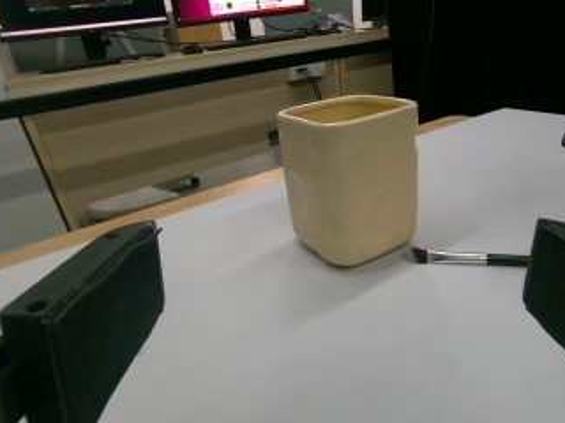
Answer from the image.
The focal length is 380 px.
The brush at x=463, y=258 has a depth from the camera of 271 mm.
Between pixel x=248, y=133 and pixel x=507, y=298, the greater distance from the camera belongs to pixel x=248, y=133.
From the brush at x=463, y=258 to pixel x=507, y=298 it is 47 mm.
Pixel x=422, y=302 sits 238 mm from the camera.
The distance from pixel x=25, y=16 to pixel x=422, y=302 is 1724 mm.
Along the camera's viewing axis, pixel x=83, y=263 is 71 mm out.
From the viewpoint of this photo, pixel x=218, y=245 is 343 mm away.
